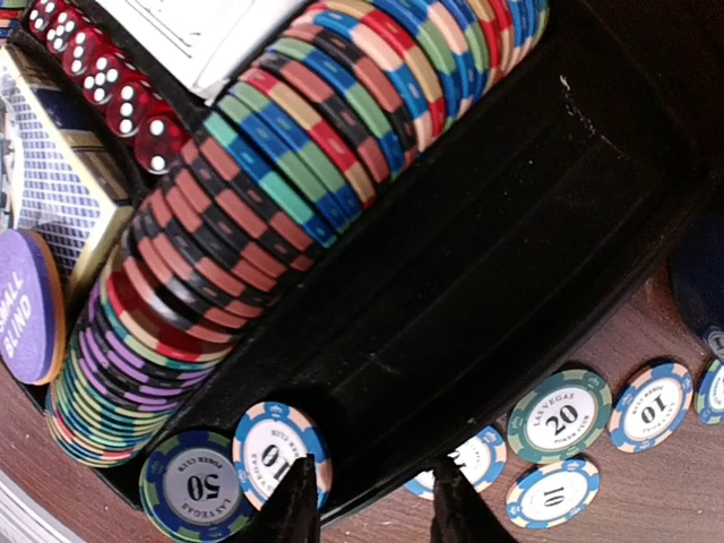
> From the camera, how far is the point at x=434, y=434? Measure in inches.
It's about 3.4 in away.
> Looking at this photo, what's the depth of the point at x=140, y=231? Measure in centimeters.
The point at x=140, y=231 sits about 6.9 cm away.
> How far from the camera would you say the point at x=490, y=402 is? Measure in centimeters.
Looks like 8.2 cm.
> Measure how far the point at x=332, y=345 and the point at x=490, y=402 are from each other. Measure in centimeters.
Roughly 4.9 cm in a straight line.
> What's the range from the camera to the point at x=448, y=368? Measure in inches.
Approximately 3.8 in.
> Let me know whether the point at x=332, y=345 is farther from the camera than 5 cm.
yes
